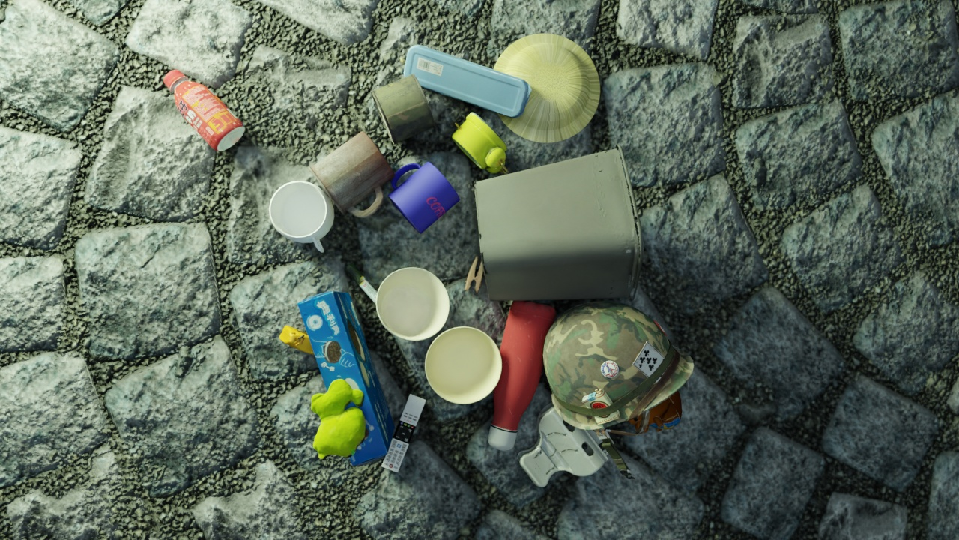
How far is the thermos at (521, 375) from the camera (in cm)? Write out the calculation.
Opposite edges: (536, 302), (500, 450)
True size across the line of sight ~ 24.2 cm
Size in the image = sqrt((536 - 500)**2 + (450 - 302)**2) = 152 px
Focal length ~ 690 px
Distance = focal length * true size / size in the image = 690 * 24.2 / 152 = 109.9 cm
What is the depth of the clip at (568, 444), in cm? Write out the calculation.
Opposite edges: (540, 418), (607, 460)
True size across the line of sight ~ 12.6 cm
Size in the image = sqrt((607 - 540)**2 + (460 - 418)**2) = 79 px
Distance = focal length * true size / size in the image = 690 * 12.6 / 79 = 110.1 cm
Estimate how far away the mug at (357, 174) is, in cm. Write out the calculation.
Opposite edges: (336, 149), (377, 209)
True size across the line of sight ~ 11.4 cm
Size in the image = sqrt((377 - 336)**2 + (209 - 149)**2) = 73 px
Distance = focal length * true size / size in the image = 690 * 11.4 / 73 = 107.8 cm
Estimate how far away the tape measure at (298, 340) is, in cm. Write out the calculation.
Opposite edges: (279, 336), (313, 350)
True size across the line of sight ~ 5.8 cm
Size in the image = sqrt((313 - 279)**2 + (350 - 336)**2) = 37 px
Distance = focal length * true size / size in the image = 690 * 5.8 / 37 = 108.2 cm
